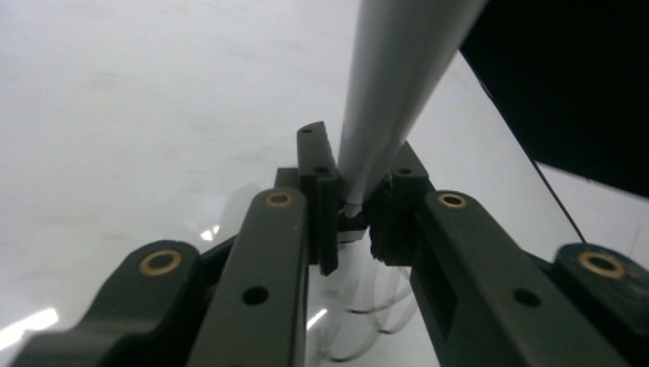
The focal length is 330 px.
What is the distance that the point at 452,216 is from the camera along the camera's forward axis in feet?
0.24

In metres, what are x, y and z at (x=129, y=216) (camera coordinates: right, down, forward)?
(-0.054, 0.009, 0.092)

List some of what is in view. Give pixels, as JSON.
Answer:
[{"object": "grey marker", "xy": [398, 84]}]

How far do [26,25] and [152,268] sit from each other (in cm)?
9.1

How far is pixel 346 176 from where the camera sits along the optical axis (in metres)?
0.08

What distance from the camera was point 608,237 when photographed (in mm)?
293

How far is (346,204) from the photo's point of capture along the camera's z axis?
9.5cm

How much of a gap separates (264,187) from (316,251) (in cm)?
3.6

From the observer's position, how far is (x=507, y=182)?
7.75 inches

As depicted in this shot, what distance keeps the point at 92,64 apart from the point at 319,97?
3.23 inches

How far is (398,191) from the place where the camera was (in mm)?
85

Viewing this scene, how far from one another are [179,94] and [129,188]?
3.8 centimetres

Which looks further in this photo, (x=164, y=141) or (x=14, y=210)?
(x=164, y=141)

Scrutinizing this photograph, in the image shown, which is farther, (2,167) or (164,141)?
(164,141)

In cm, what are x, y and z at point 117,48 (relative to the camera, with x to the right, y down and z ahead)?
(-6.8, -4.5, 10.8)

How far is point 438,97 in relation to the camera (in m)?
0.19

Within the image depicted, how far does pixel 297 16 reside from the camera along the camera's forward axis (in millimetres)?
159

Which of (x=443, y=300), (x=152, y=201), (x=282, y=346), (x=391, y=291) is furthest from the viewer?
(x=391, y=291)
